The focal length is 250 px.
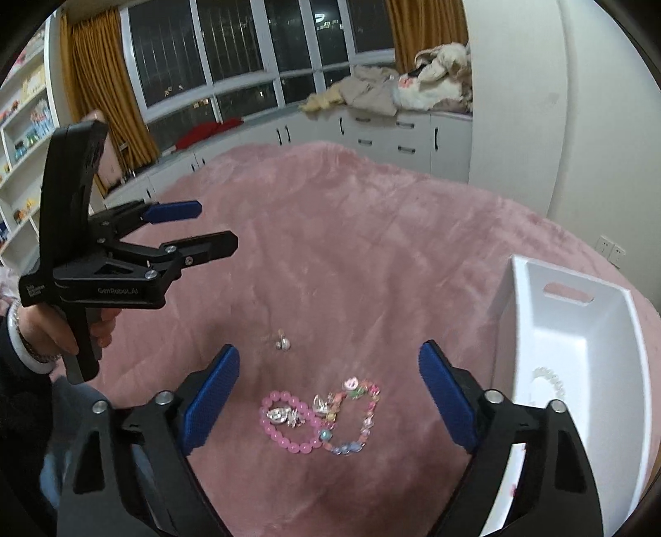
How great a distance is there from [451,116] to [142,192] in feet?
6.263

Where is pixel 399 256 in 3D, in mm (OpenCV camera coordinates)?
(103, -28, 368)

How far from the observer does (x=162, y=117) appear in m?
1.489

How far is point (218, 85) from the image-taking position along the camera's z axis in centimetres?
164.8

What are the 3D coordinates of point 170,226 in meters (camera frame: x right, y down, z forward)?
(-0.377, -0.113, 0.505)

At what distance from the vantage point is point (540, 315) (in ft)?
0.732

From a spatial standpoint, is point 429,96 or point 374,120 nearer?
point 429,96

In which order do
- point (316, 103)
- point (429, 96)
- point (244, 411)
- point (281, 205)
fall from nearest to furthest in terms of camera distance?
point (244, 411)
point (281, 205)
point (429, 96)
point (316, 103)

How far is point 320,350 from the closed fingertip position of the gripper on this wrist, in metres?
0.171

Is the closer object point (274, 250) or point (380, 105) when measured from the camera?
point (274, 250)

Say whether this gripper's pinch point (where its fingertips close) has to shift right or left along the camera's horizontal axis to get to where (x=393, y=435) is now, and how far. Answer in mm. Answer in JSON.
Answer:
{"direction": "right", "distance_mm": 60}

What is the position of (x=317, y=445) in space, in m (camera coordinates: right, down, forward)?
(-0.012, 0.169, 0.211)

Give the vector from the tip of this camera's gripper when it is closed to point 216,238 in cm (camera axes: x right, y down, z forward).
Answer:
(-7.4, -6.0, 2.0)

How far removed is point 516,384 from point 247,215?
531 mm

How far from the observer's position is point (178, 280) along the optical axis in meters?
0.399

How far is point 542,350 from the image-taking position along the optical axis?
21.6cm

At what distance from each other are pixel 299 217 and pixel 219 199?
22.5 centimetres

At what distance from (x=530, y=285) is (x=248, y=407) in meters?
0.339

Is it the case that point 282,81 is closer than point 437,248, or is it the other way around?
point 437,248

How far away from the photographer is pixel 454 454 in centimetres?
17.0

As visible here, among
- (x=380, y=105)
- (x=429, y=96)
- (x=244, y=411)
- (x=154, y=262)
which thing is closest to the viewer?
(x=154, y=262)

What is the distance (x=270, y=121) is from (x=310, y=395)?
6.292ft

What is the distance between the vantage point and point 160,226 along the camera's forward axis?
0.521m

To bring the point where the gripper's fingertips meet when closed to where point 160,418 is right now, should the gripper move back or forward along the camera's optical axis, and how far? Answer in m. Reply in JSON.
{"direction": "back", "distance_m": 0.074}

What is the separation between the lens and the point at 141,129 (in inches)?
50.81

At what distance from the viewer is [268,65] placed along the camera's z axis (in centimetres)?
181.8

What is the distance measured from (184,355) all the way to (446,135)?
148.4 cm
